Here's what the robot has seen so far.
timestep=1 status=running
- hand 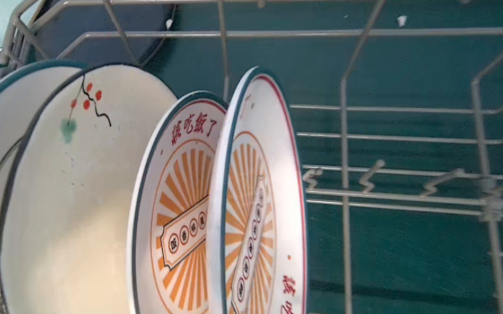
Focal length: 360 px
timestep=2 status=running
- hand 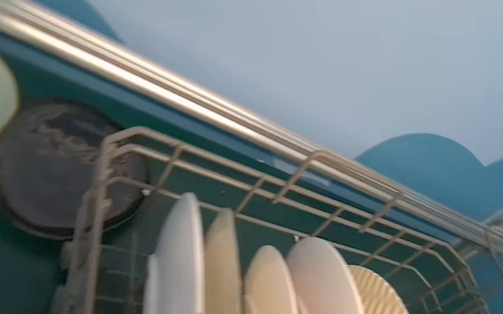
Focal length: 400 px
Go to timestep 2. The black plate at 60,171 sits 44.5 centimeters from the camera.
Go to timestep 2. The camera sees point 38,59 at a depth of 51.8 centimeters.
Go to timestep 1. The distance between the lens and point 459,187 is 35.0 centimeters.
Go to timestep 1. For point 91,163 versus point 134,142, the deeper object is point 134,142.
